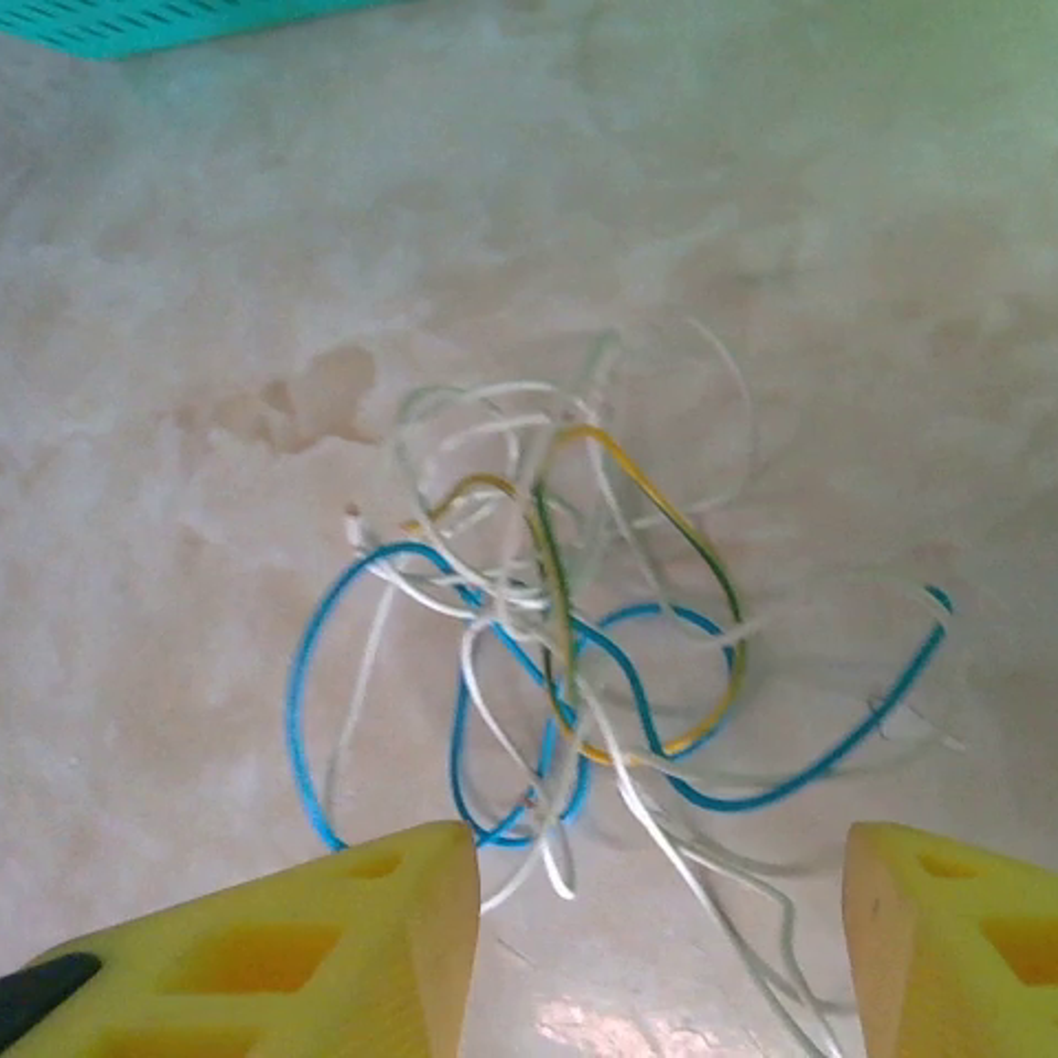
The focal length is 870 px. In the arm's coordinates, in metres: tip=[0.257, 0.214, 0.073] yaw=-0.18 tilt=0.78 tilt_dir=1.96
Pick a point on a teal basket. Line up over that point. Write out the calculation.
Teal basket: pixel (76, 31)
Spot straight below the gripper: (831, 802)
Offset right in the picture ≈ -0.213 m
Offset up in the picture ≈ 0.215 m
Picture right, in the arm's axes = (cos(yaw), sin(yaw)) = (cos(-0.18), sin(-0.18)) = (0.984, -0.179)
Picture up, in the arm's axes = (-sin(yaw), cos(yaw)) = (0.179, 0.984)
Move = offset right × picture right + offset up × picture up = -0.213 × (0.984, -0.179) + 0.215 × (0.179, 0.984) = (-0.171, 0.250) m
New position = tip + move = (0.257, 0.214) + (-0.171, 0.250) = (0.086, 0.464) m
Distance to move = √((-0.171)² + 0.250²) = 0.303 m
Lined up already (within 0.02 m)? 0.303 ≥ 0.02, so no
